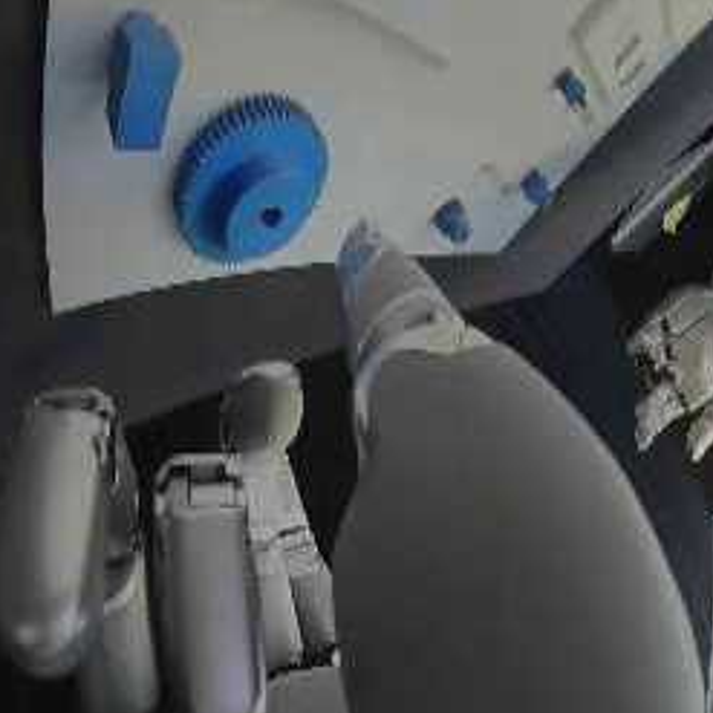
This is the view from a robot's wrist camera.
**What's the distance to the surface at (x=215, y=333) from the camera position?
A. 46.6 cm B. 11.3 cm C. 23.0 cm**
C

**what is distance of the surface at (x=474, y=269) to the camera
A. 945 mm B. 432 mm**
B

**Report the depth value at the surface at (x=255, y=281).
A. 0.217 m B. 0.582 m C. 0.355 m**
A

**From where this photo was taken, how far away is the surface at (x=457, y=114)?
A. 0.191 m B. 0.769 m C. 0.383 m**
A

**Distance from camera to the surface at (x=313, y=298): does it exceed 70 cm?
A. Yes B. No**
B

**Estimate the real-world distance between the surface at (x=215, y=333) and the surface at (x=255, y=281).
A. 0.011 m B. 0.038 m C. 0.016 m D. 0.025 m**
B

